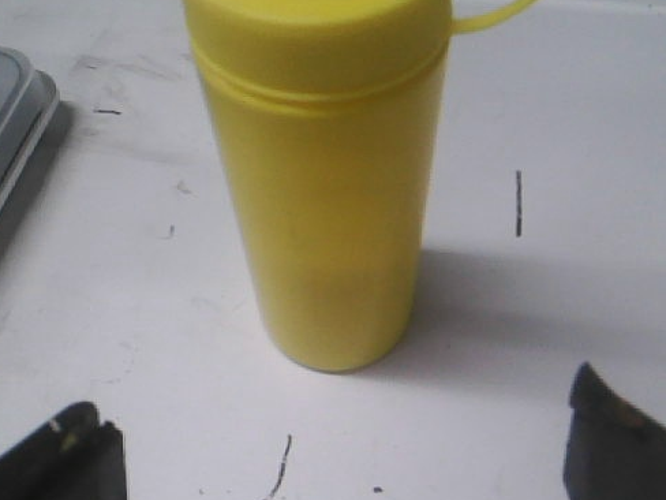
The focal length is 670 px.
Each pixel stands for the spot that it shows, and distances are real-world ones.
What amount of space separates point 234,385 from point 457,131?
16.6 cm

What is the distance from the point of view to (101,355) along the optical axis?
267 mm

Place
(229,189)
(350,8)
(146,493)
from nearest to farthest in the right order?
(350,8)
(229,189)
(146,493)

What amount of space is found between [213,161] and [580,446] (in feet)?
0.817

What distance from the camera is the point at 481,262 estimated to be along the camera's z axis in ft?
0.951

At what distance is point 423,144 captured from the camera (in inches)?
6.74

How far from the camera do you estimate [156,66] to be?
14.32 inches

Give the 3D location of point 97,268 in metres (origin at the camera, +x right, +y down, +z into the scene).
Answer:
(-0.102, 0.008, 0.291)

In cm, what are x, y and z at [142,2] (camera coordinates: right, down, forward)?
(-11.1, -14.4, 39.5)

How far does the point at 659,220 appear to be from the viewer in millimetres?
299

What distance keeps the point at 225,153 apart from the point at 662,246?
20.7 cm

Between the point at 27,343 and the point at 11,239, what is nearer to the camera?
the point at 27,343

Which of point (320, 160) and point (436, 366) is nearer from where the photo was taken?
point (320, 160)

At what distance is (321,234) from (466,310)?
11.3 cm

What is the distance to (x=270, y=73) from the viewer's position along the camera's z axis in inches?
5.53

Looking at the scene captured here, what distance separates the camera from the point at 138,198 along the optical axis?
0.313m

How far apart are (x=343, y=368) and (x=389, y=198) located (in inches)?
4.01

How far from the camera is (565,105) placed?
0.341 meters

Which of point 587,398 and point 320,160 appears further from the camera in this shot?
point 320,160

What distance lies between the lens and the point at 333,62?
0.136 m

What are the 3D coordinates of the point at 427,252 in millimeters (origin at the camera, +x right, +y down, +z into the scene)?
(41, 1, 294)

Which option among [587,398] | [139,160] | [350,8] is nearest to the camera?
[587,398]

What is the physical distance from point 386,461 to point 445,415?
0.093 feet
